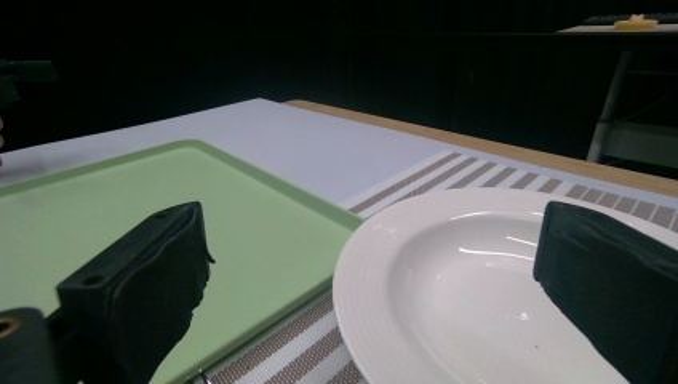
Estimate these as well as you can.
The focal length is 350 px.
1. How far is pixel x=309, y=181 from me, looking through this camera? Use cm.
Around 38.8 cm.
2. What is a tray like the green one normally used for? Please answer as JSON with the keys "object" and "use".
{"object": "tray", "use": "carrying or serving food and other items"}
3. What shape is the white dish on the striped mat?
Round, with a wide rim
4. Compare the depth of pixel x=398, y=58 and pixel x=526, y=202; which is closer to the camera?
I'd say pixel x=526, y=202.
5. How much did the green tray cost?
I can't tell the green tray's price from the photo.
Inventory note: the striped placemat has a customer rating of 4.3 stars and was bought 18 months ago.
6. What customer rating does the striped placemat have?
The striped placemat has a customer rating of 4.3 stars.
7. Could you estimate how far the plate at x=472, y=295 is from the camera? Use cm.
Looks like 21.5 cm.
